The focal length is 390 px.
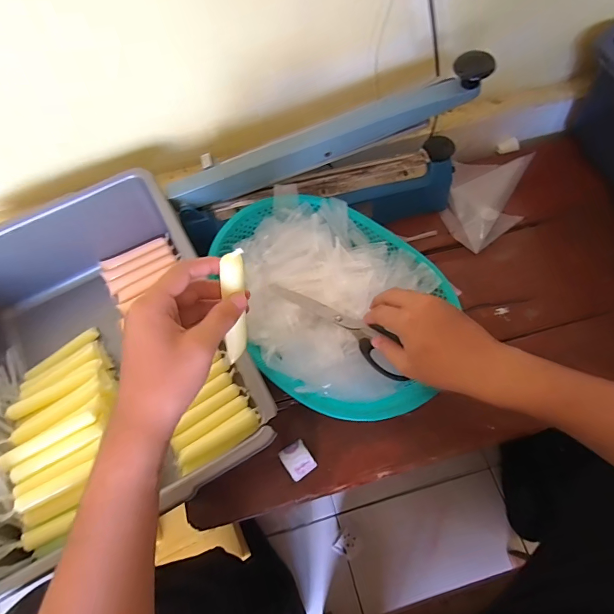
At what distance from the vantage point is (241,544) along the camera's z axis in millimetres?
629

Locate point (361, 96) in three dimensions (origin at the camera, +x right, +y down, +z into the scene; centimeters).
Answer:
(8.2, -31.7, 58.0)

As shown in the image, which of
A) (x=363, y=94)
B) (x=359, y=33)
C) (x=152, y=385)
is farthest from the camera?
(x=363, y=94)

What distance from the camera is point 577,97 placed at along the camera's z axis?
0.652 meters

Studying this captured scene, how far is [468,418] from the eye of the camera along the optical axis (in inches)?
19.03

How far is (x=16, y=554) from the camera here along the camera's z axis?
37.0 cm

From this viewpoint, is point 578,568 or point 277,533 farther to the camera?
point 277,533

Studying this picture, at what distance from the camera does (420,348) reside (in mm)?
339

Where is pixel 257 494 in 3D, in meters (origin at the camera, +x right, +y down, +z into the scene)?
(-0.059, 0.225, 0.463)

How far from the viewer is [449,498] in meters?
0.716

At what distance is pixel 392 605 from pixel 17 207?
2.818 ft

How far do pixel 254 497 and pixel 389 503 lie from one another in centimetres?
35.8

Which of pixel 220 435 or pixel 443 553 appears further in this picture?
pixel 443 553

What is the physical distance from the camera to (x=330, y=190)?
21.26 inches

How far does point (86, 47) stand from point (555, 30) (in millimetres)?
783

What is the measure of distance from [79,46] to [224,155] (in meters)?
0.375

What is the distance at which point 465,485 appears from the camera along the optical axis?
0.720 m

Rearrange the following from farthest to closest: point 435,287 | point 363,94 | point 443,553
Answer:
point 443,553
point 363,94
point 435,287

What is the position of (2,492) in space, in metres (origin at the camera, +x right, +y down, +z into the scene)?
(-0.299, 0.182, 0.378)

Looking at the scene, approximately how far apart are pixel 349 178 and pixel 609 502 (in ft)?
1.630

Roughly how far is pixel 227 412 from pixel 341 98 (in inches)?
18.94

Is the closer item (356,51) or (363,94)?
(356,51)

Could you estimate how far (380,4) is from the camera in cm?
47.7
